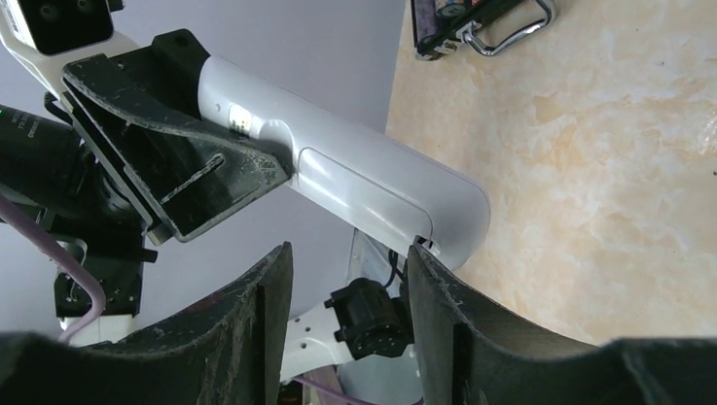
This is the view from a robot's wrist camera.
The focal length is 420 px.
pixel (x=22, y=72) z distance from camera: 53.5 cm
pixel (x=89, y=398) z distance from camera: 4.1 cm
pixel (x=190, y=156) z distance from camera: 20.0 cm
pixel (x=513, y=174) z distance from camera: 44.2 cm
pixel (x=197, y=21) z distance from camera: 58.5 cm
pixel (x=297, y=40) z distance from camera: 64.7 cm
